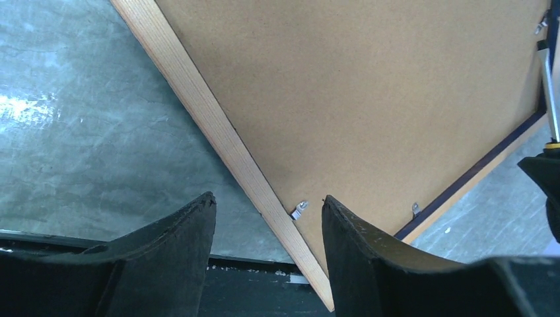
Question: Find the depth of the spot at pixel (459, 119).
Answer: 26.0cm

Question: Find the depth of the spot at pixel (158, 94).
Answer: 14.9cm

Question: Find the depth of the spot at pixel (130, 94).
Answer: 14.3cm

